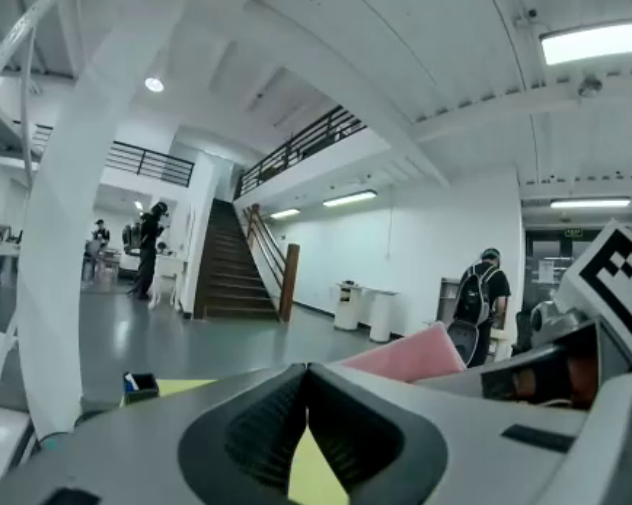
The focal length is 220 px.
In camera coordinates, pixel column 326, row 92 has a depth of 164.1 centimeters.
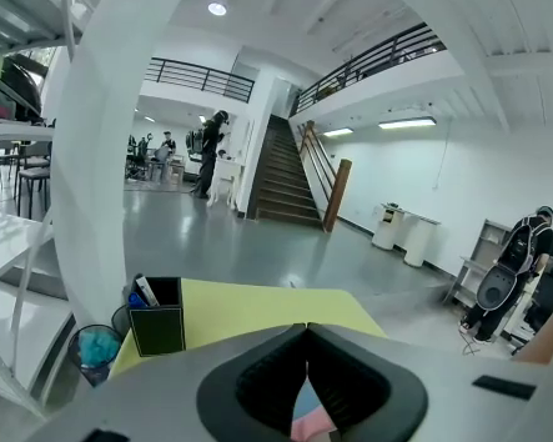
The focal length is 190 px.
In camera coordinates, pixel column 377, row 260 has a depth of 224.2 centimeters.
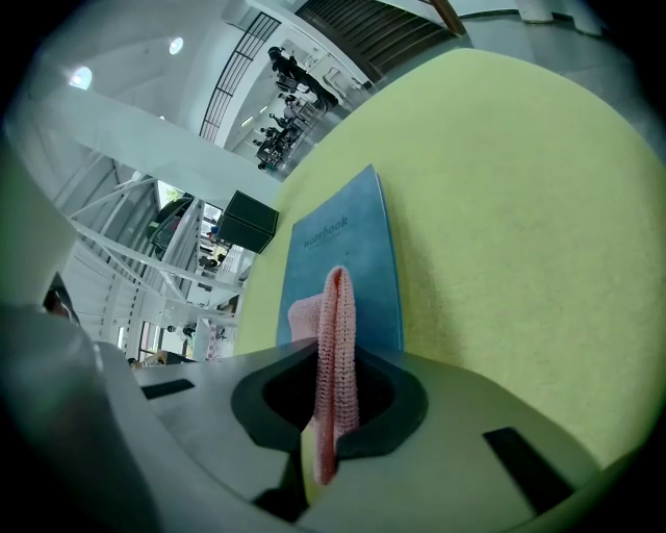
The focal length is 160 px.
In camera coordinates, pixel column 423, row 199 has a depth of 10.3 centimeters.
